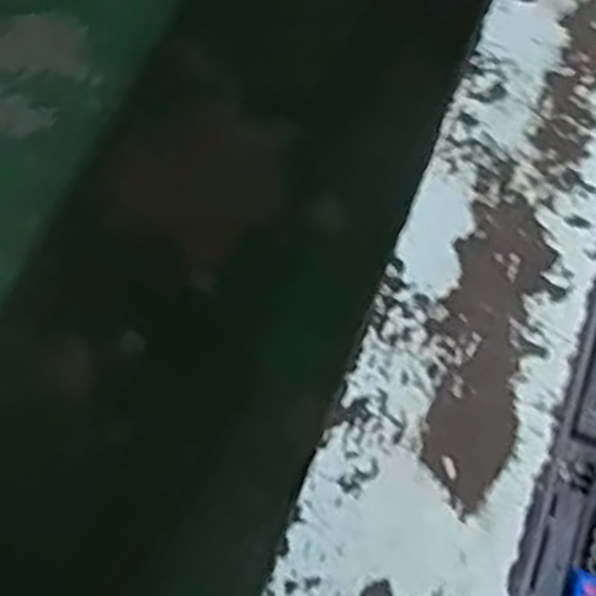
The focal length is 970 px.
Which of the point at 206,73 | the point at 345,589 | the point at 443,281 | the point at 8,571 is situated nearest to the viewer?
the point at 345,589

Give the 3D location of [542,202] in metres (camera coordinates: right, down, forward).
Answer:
(0.196, -0.077, 0.767)

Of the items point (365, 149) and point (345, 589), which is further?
point (365, 149)

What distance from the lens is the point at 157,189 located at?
1800mm

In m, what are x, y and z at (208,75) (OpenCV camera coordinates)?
(-0.175, -0.434, 1.850)

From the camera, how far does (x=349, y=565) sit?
678 millimetres

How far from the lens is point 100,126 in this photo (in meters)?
1.864

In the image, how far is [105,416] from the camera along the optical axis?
5.673ft

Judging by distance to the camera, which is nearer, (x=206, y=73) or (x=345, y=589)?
(x=345, y=589)

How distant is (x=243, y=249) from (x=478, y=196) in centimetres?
105.9

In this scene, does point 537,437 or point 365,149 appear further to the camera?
point 365,149

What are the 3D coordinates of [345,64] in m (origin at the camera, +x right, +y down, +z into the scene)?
(0.090, -0.442, 1.791)

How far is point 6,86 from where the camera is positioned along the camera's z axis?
6.296ft

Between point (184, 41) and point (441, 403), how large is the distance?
1364 millimetres

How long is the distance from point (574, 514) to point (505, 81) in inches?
13.94

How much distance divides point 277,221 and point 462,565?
1189 millimetres

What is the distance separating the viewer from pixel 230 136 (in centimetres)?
181.5

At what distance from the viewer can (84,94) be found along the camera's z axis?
1.897 metres

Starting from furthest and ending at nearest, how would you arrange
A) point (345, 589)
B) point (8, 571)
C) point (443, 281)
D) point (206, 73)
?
point (206, 73) > point (8, 571) > point (443, 281) > point (345, 589)

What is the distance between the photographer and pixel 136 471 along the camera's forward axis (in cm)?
173.9

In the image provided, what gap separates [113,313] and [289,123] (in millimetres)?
476

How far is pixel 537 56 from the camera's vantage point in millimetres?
828

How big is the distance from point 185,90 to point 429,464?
1302 millimetres
